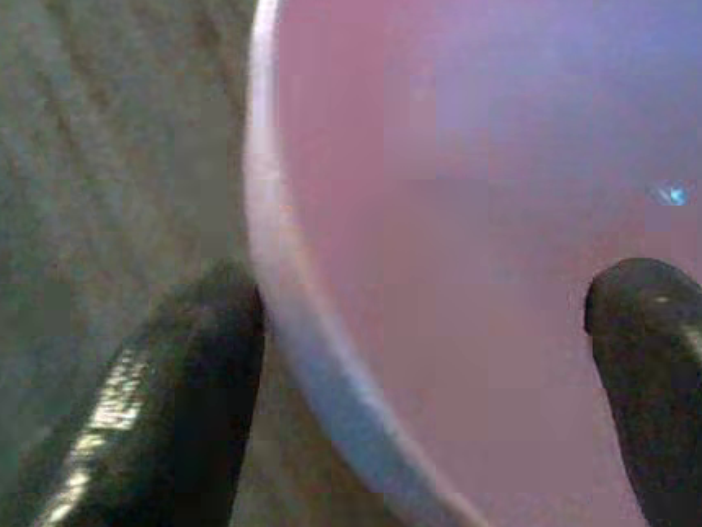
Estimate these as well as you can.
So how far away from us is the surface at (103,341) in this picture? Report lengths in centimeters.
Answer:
11.1
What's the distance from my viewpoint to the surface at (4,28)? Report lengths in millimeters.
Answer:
133
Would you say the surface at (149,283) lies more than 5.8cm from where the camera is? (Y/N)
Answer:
Y
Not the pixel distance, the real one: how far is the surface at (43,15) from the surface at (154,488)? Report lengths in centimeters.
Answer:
11.3
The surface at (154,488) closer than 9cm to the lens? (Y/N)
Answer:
Y
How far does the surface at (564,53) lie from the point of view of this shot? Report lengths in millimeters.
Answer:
175
